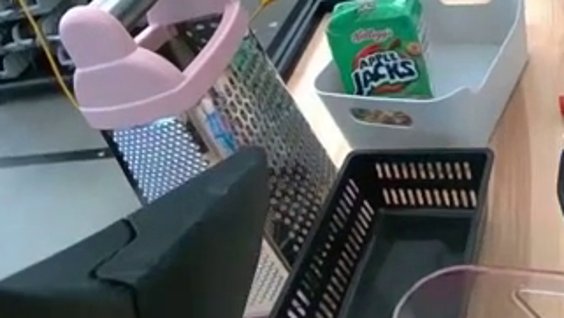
The green cereal packet seen at 375,28 appears at a camera distance of 45.5 cm.
The lateral move that lines the hand up with the green cereal packet seen at 375,28 is 0.5 cm left.
Looking through the wrist camera, the vertical separation between the gripper's forward line and the tray seen at 399,229 is 19.7 cm down.
